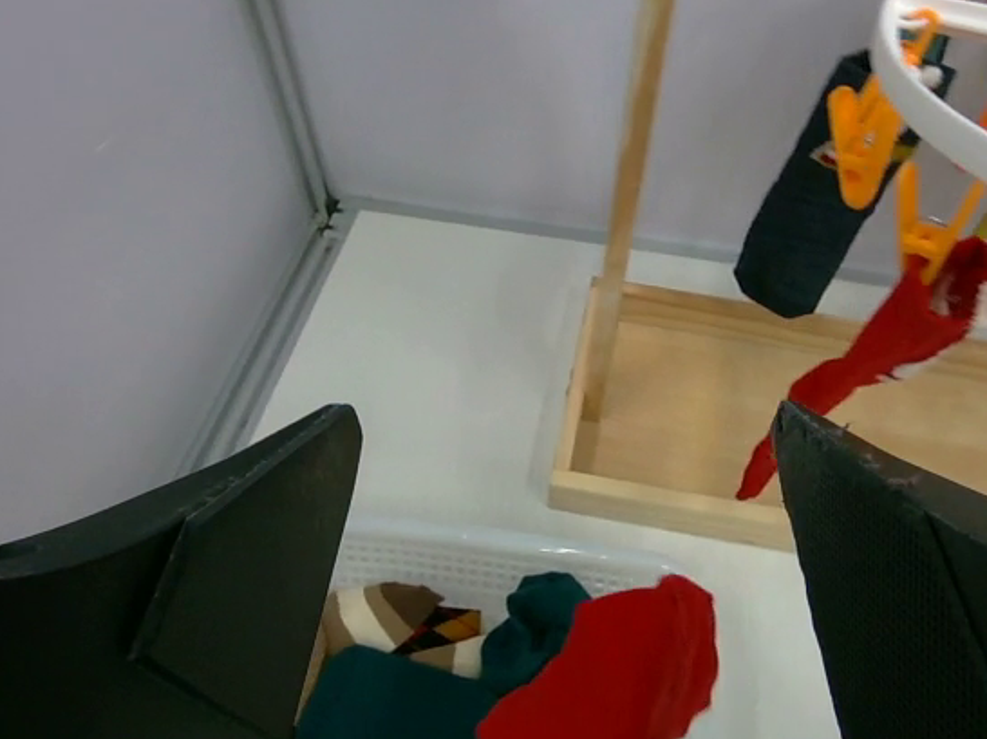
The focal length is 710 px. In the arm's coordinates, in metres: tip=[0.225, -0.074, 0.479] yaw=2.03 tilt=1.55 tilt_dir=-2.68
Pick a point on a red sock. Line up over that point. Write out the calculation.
Red sock: pixel (631, 676)
Where the gripper would land: (534, 669)
Error right in the image: about 0.043 m
Error up in the image: about -0.004 m
Image right, in the arm's axes = (cos(yaw), sin(yaw)) = (cos(2.03), sin(2.03)) = (-0.443, 0.896)
Image up, in the arm's axes = (-sin(yaw), cos(yaw)) = (-0.896, -0.443)
Move = error right * image right + error up * image up = 0.043 * (-0.443, 0.896) + (-0.004) * (-0.896, -0.443) = (-0.015, 0.040) m
Goal = tip + move = (0.225, -0.074) + (-0.015, 0.040) = (0.210, -0.034) m
Distance to move = sqrt((-0.015)^2 + 0.040^2) = 0.043 m
Already lined up (within 0.02 m)? 0.043 >= 0.02, so no
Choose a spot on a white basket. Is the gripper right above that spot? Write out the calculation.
White basket: pixel (470, 564)
Where the gripper would land: (534, 669)
Error right in the image: about -0.046 m
Error up in the image: about 0.112 m
Image right, in the arm's axes = (cos(yaw), sin(yaw)) = (cos(2.03), sin(2.03)) = (-0.443, 0.896)
Image up, in the arm's axes = (-sin(yaw), cos(yaw)) = (-0.896, -0.443)
Move = error right * image right + error up * image up = -0.046 * (-0.443, 0.896) + 0.112 * (-0.896, -0.443) = (-0.080, -0.091) m
Goal = tip + move = (0.225, -0.074) + (-0.080, -0.091) = (0.145, -0.165) m
Distance to move = sqrt((-0.080)^2 + (-0.091)^2) = 0.121 m
Lined up (within 0.02 m)? 0.121 >= 0.02, so no
